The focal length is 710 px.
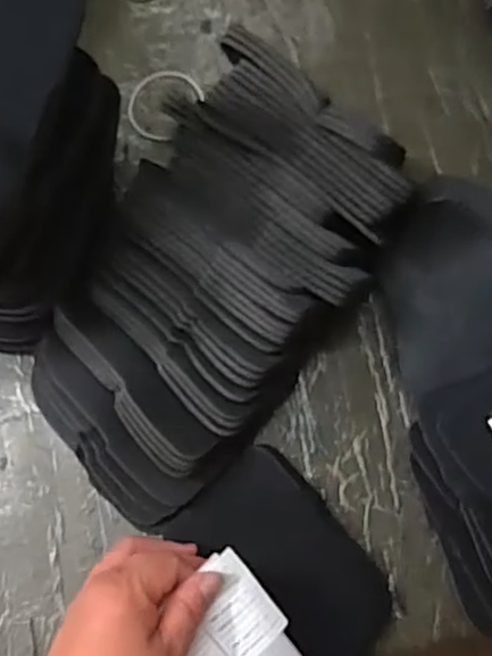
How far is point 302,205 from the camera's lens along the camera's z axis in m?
0.464

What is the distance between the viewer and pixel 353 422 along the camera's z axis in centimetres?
52.5

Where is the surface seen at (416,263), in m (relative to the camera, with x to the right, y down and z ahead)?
(0.123, -0.043, 0.528)

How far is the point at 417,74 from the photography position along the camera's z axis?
604mm

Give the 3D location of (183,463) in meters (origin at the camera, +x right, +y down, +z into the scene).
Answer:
(-0.040, 0.088, 0.445)

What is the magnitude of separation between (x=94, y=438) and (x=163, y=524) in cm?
7.5

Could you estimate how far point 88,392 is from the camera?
0.468 meters

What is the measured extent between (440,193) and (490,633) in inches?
12.19

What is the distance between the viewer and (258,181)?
1.535 feet

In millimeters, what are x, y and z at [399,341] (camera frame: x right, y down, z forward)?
(114, 13, 536)

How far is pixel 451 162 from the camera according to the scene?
592 mm

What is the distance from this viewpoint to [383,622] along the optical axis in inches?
18.49

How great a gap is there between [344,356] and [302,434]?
0.222ft

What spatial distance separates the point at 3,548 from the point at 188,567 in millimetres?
156

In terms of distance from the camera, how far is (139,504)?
472mm

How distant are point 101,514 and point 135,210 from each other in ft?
0.680

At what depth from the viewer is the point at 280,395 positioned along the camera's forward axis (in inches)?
20.62
